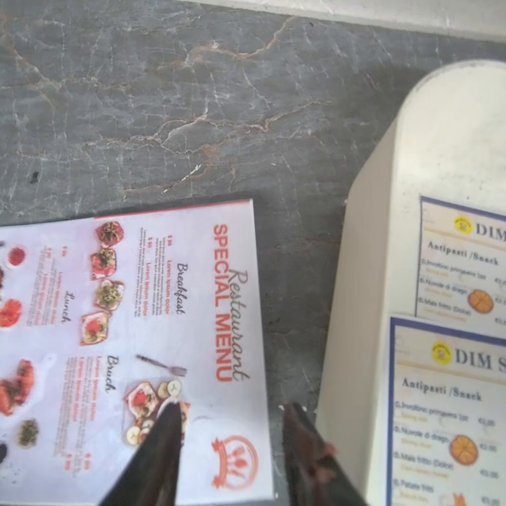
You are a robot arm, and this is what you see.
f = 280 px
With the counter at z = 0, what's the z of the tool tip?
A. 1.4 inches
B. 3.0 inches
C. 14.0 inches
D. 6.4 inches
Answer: B
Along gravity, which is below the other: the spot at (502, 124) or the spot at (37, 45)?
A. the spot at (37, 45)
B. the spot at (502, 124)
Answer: A
